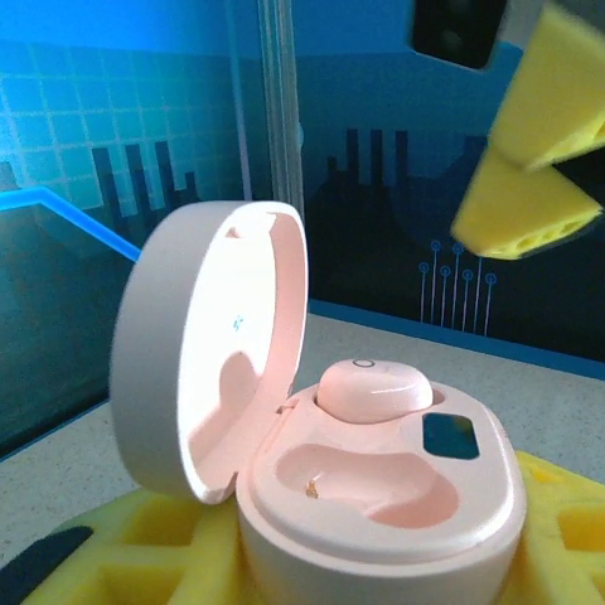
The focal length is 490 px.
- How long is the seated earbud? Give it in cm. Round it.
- 2 cm
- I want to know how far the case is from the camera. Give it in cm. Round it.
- 7 cm
